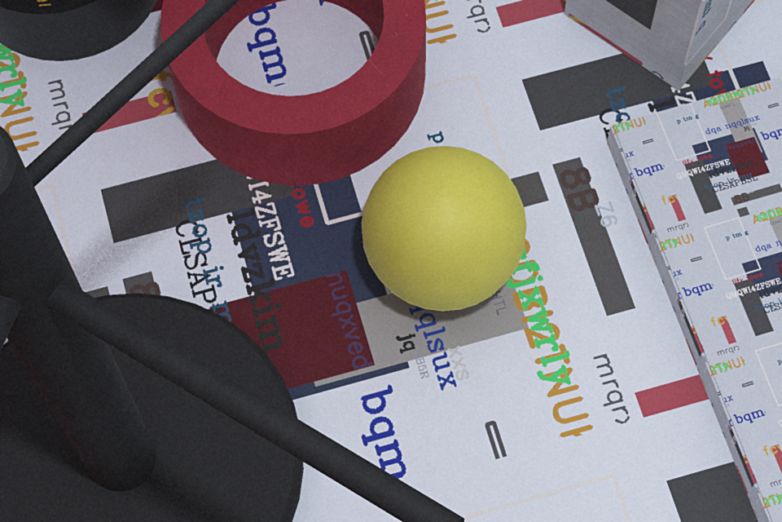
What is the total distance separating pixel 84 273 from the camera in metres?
0.74

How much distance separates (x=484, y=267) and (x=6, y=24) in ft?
0.79

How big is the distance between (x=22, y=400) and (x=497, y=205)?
0.21m

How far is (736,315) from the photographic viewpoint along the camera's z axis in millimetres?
709

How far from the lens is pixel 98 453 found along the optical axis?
25.17 inches

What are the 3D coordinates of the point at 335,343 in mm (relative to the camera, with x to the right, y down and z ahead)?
(-23, 34, 724)

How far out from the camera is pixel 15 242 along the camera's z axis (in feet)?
1.55

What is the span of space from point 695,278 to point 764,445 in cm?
7.5

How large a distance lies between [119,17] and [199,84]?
0.233 feet

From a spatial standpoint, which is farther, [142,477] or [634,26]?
[634,26]

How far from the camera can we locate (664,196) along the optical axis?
0.73 metres

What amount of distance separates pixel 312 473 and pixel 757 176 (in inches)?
8.79

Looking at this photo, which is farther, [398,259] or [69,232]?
[69,232]

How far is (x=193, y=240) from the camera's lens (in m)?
0.74

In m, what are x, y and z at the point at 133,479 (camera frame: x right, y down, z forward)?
(-0.100, 0.084, 0.677)

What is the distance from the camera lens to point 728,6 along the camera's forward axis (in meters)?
0.75

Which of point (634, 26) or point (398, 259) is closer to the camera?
point (398, 259)

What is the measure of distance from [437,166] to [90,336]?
0.18 meters

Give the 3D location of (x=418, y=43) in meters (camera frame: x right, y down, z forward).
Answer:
(0.011, -0.090, 0.725)

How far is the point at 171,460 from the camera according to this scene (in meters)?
0.69

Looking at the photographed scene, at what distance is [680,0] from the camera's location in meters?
0.71
